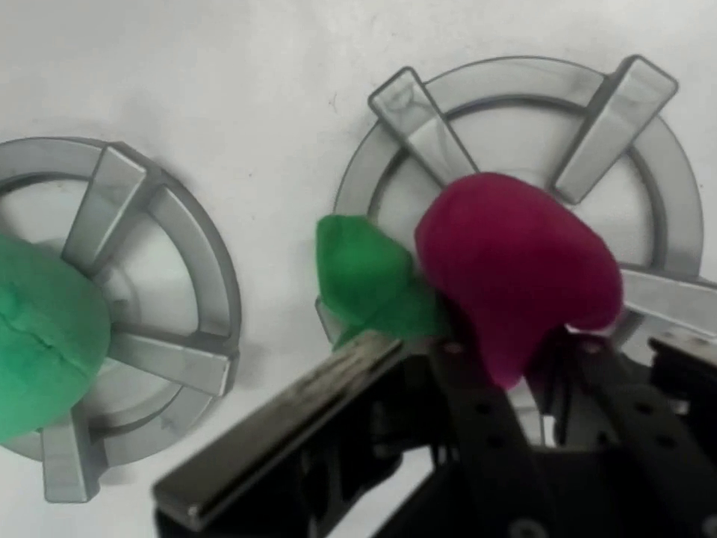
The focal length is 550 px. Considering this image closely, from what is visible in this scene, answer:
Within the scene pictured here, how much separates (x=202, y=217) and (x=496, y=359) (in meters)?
0.124

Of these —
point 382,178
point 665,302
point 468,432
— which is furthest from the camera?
point 382,178

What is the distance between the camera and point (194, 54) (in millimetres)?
210

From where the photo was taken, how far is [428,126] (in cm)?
17.2

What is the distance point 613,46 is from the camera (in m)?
0.185

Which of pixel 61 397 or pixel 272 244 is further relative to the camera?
pixel 272 244

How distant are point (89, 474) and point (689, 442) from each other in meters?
0.215

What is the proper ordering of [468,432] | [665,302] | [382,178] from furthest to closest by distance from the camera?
[382,178]
[665,302]
[468,432]

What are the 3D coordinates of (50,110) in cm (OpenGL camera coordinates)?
(-11.9, 6.2, -22.3)

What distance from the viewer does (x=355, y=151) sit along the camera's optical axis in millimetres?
204

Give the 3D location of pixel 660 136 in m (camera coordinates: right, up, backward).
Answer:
(0.097, 0.043, -0.169)

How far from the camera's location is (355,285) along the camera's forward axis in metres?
0.178

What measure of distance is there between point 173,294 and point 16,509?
0.456ft

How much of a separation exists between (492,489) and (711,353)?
8.1 cm

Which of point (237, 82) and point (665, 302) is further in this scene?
point (237, 82)

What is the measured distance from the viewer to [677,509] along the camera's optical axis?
7.0 cm

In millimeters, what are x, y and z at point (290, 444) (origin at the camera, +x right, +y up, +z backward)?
(-12, -32, -100)

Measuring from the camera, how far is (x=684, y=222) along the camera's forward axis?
0.576 feet

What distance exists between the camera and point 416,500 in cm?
8.5

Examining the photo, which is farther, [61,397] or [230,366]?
[230,366]

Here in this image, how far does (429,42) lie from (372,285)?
0.297 ft

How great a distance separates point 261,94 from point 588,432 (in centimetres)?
16.2

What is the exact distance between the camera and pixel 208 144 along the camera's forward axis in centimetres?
21.4
